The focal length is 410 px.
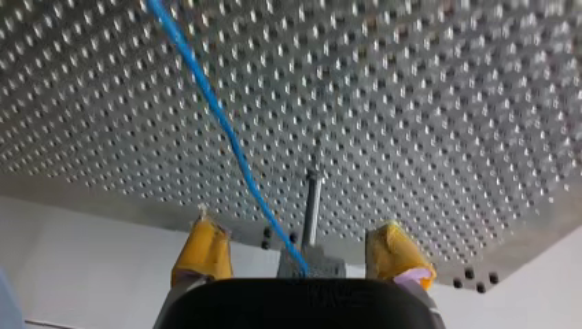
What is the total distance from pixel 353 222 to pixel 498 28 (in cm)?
24.3

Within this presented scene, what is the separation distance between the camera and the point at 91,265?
0.60 m

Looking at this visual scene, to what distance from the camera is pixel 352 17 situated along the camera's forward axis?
255mm

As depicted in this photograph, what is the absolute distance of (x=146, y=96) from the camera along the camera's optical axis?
1.088ft

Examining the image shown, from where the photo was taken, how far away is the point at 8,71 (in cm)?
33.0

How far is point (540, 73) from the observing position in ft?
0.88

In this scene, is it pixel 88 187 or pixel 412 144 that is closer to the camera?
pixel 412 144

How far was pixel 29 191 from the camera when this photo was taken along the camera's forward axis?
478 mm

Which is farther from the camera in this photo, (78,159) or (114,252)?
(114,252)

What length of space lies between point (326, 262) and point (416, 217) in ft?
0.52

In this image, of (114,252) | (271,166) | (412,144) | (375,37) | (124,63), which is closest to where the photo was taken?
(375,37)

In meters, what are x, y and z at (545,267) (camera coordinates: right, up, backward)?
(0.332, -0.121, -0.545)

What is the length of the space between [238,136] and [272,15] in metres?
0.12

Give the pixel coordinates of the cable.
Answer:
(227,129)

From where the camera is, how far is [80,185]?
454 millimetres

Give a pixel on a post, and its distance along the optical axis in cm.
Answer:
(312, 206), 36.5 cm

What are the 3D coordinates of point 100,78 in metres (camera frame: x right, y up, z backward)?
(-0.149, 0.076, -0.322)

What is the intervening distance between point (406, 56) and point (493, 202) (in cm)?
18.9

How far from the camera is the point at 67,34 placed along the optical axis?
0.29 m
